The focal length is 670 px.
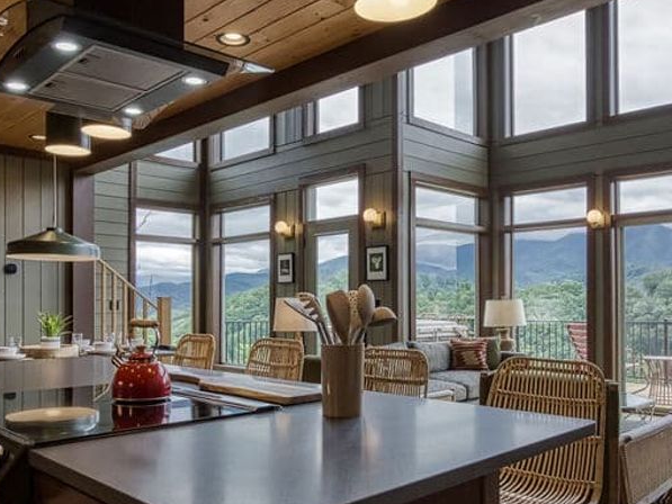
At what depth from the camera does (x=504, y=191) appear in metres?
8.37

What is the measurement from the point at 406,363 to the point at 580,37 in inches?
264

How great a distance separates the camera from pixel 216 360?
919 cm

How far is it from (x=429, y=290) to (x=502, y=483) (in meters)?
5.79

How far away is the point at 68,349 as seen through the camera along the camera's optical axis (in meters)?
4.60

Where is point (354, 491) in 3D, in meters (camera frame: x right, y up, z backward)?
(0.03, -0.38, -1.04)

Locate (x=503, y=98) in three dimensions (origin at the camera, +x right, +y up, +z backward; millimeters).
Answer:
(2071, 1884, -8493)

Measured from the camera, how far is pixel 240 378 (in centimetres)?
244

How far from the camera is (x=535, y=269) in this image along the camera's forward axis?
26.7 feet

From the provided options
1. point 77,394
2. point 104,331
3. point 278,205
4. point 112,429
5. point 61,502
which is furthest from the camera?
point 278,205

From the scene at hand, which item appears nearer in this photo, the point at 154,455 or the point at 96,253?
the point at 154,455

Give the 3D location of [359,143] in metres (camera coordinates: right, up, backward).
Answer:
(0.27, 1.26, -7.95)

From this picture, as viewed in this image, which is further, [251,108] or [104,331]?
[104,331]

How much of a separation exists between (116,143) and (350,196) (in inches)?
126

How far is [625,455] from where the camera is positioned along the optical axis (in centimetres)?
305

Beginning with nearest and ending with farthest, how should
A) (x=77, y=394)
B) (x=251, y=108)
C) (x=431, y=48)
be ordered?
(x=77, y=394) → (x=431, y=48) → (x=251, y=108)

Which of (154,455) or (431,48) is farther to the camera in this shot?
(431,48)

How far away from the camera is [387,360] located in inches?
103

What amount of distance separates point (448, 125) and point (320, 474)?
751 cm

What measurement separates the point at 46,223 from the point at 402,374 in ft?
16.8

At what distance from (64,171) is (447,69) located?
4.70m

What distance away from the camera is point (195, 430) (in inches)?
60.3

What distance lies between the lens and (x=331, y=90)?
409cm
